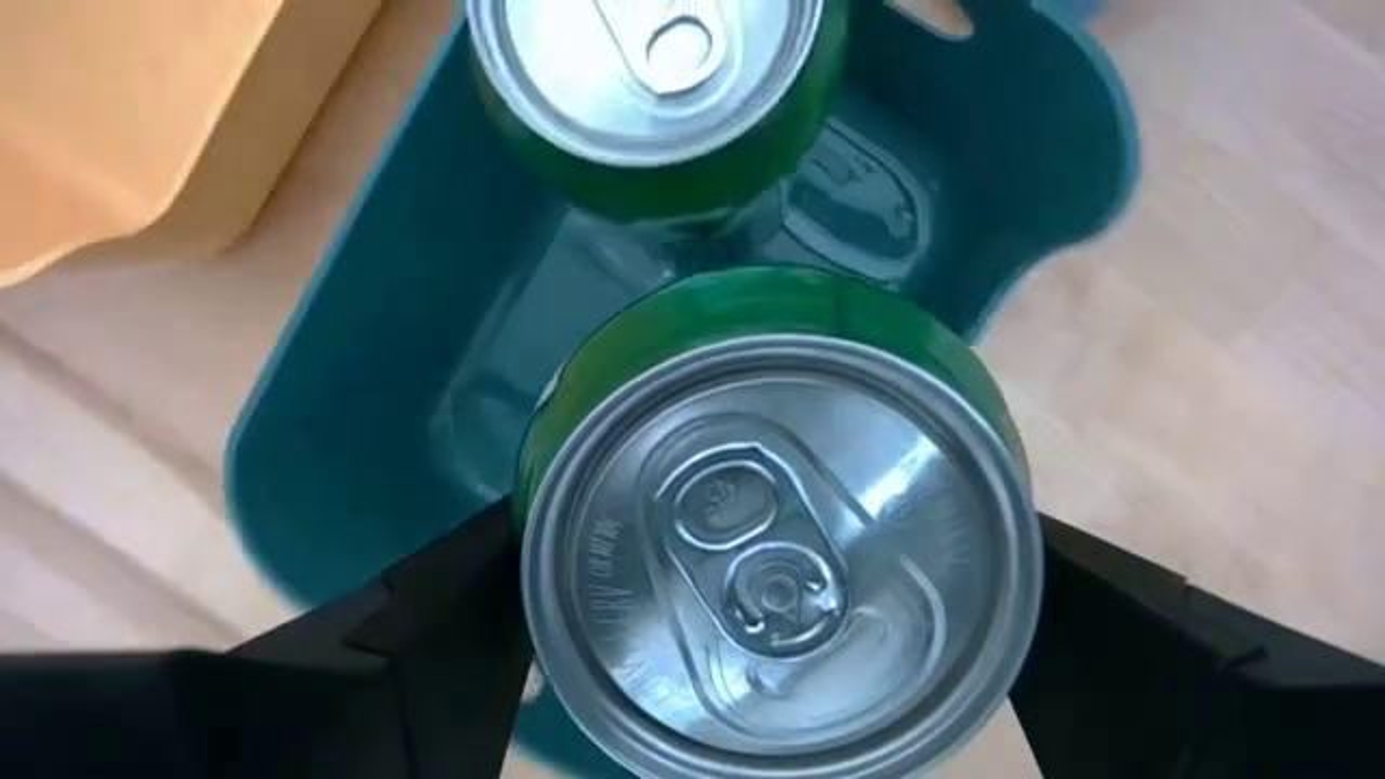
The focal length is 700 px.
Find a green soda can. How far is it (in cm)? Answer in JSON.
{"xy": [782, 581], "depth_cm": 8.1}
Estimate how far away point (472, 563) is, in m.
0.078
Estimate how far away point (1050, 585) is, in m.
0.082
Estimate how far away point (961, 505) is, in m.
0.079
